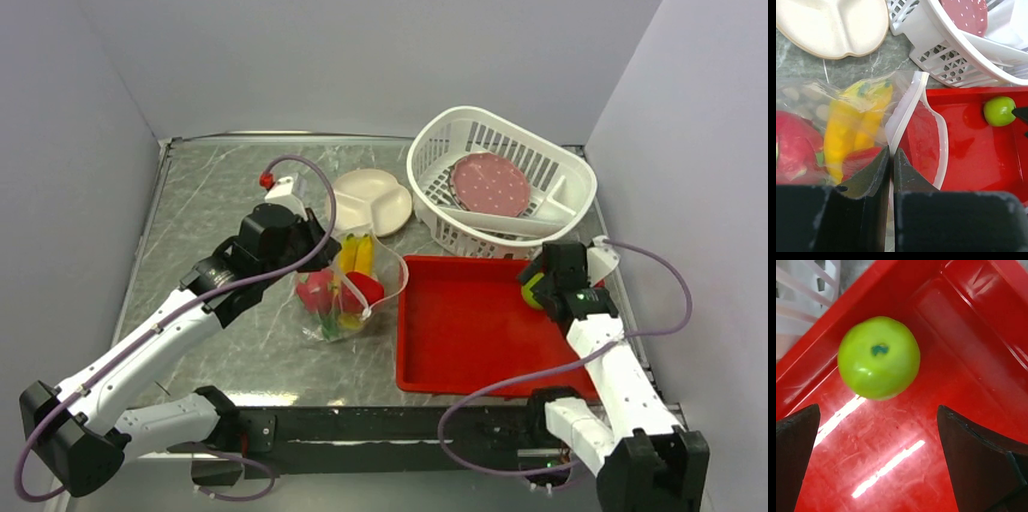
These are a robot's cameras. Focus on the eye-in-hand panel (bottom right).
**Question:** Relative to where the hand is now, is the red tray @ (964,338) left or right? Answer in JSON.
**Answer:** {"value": "right"}

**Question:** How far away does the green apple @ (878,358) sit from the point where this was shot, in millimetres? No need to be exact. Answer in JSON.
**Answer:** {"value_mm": 166}

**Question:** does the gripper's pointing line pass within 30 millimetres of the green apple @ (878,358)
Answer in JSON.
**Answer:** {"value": true}

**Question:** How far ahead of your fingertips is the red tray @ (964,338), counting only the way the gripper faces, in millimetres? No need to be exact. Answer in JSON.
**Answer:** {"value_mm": 98}

